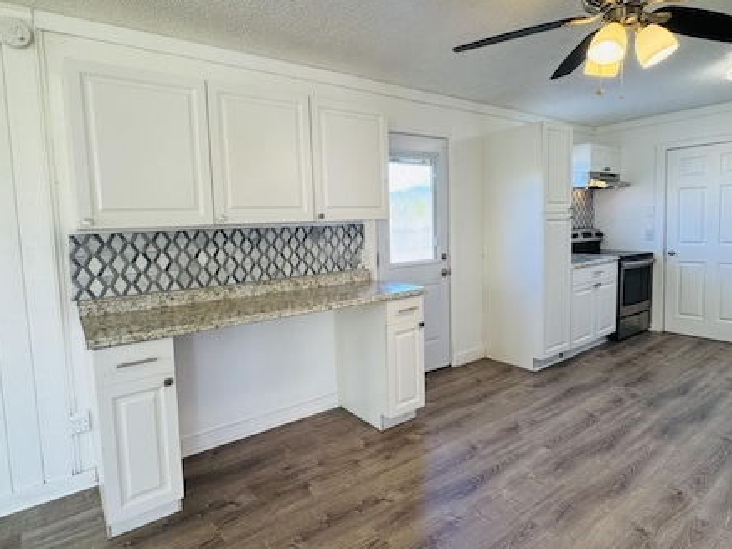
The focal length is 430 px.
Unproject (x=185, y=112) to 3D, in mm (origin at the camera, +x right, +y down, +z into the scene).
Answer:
(-902, -808, 2079)

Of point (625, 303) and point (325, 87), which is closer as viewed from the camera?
point (325, 87)

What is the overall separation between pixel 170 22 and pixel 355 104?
3.91 ft

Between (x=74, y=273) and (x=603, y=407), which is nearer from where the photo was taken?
(x=74, y=273)

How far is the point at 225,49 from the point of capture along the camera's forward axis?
254 centimetres

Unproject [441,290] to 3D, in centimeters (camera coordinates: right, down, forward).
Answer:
(66, 13, 378)

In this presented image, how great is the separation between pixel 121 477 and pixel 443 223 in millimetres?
2870

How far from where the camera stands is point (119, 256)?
7.42ft

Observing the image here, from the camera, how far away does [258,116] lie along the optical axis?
2.29 metres

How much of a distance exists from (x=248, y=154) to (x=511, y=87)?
2.36 metres

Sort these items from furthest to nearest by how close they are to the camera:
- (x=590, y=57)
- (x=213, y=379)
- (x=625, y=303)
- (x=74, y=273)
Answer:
(x=625, y=303)
(x=213, y=379)
(x=74, y=273)
(x=590, y=57)

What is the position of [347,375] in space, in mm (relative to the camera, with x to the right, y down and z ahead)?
(-136, 716, 3078)

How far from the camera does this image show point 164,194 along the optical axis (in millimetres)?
2064

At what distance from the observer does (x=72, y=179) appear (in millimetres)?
1859

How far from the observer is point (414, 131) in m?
3.45

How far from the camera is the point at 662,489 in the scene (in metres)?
2.16

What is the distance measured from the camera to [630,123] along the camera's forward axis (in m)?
4.85

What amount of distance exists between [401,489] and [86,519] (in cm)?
152

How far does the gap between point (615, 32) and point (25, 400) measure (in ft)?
10.3

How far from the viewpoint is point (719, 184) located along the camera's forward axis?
433cm

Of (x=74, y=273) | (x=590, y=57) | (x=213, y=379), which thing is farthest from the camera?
(x=213, y=379)

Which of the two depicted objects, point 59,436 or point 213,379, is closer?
point 59,436

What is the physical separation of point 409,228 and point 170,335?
2.16 meters
